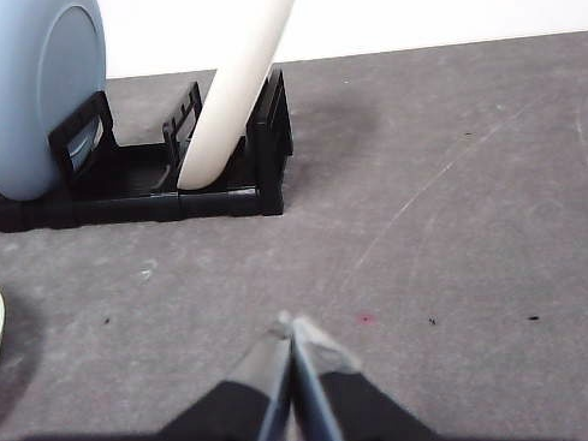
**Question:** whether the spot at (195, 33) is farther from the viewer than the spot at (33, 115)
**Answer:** yes

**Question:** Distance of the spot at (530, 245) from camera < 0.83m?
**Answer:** yes

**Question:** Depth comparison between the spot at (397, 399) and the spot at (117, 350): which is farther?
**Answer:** the spot at (117, 350)

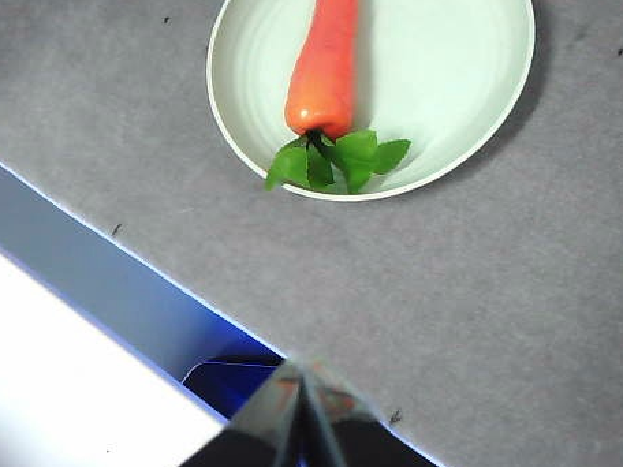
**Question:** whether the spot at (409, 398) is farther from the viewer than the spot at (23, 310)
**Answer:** no

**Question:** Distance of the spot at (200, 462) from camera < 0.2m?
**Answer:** yes

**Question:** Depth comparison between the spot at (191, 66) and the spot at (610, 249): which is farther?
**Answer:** the spot at (191, 66)

